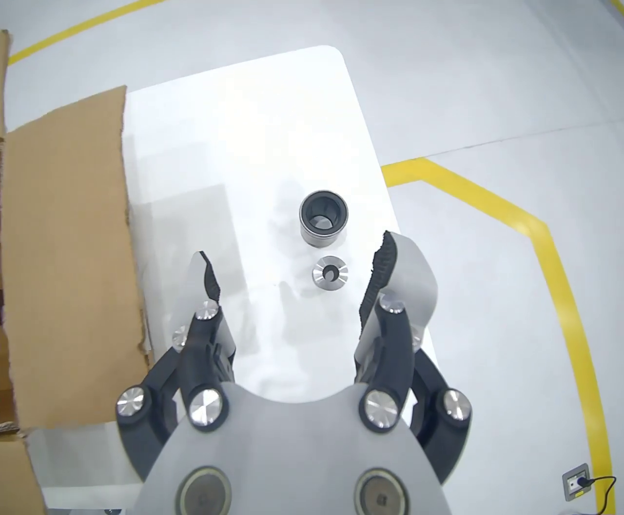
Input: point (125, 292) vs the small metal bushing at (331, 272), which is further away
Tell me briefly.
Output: the small metal bushing at (331, 272)
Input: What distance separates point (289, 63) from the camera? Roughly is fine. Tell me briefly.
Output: Roughly 14 inches.
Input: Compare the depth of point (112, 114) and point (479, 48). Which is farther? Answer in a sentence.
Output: Point (479, 48) lies farther out.
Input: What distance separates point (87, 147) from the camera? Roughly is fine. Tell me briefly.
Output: 6 inches, roughly.
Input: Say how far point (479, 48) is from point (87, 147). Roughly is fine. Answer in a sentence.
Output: It's about 66 inches.
